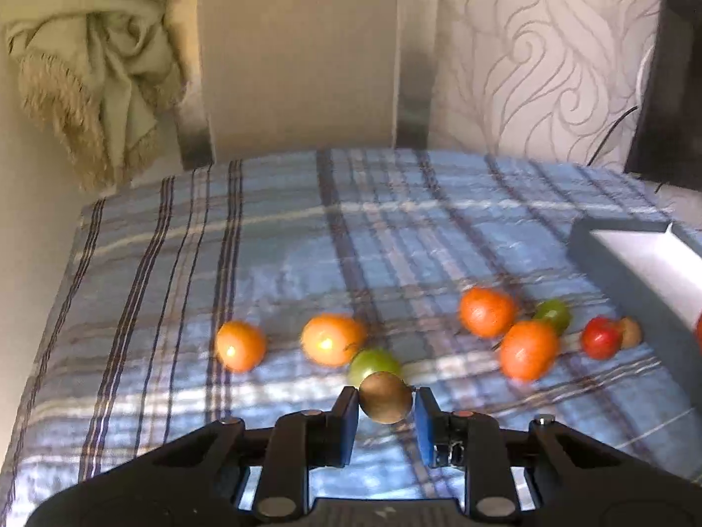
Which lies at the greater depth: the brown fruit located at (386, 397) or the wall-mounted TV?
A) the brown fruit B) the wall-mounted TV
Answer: B) the wall-mounted TV
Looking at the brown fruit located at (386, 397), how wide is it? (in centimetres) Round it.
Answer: 2 cm.
